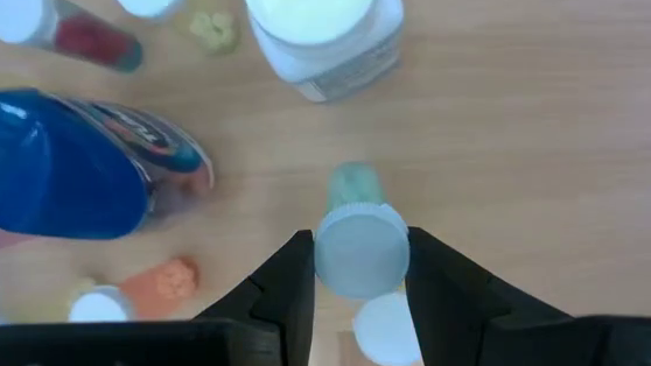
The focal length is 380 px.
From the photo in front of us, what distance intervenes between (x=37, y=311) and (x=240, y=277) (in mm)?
130

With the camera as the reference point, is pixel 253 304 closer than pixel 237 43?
Yes

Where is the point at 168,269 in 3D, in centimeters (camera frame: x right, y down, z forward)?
(-8.0, 4.4, 19.2)

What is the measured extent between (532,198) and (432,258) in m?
0.117

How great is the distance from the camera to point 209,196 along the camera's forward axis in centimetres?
19.9

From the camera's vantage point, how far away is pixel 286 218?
19.4 cm

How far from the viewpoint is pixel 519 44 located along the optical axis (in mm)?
172

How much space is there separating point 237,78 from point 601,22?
171mm

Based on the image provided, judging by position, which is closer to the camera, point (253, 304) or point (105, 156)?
point (253, 304)

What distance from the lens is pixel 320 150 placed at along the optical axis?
19.0 centimetres

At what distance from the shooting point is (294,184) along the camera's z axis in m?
0.193

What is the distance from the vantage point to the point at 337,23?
0.335 feet

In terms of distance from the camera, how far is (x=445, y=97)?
0.587ft

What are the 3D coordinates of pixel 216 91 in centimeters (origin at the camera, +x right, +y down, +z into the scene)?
(-5.7, -4.8, 19.6)

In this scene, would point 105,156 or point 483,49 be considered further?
point 483,49

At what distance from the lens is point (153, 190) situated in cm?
13.6

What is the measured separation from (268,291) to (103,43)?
0.544ft

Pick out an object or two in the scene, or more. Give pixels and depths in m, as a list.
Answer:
- small pale-green bottle (359, 245): 0.098 m
- big blue bottle (55, 168): 0.110 m
- wide white bottle (320, 21): 0.102 m
